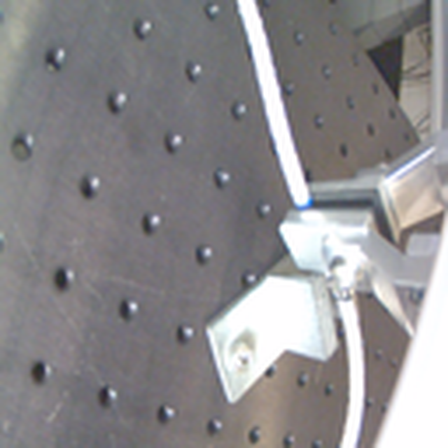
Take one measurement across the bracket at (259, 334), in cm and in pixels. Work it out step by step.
True size ≈ 4.7 cm
Opposite edges: (215, 355), (326, 304)
Size in the image = √((326 − 215)² + (355 − 304)²) = 122 px
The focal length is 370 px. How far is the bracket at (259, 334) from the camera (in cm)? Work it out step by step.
Distance from the camera = focal length × true size ÷ size in the image = 370 × 4.7 ÷ 122 = 14.3 cm
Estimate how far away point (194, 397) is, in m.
0.14
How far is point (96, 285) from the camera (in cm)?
11.7
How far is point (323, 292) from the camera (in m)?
0.14
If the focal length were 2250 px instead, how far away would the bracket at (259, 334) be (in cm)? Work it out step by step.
Distance from the camera = focal length × true size ÷ size in the image = 2250 × 4.7 ÷ 122 = 86.7 cm
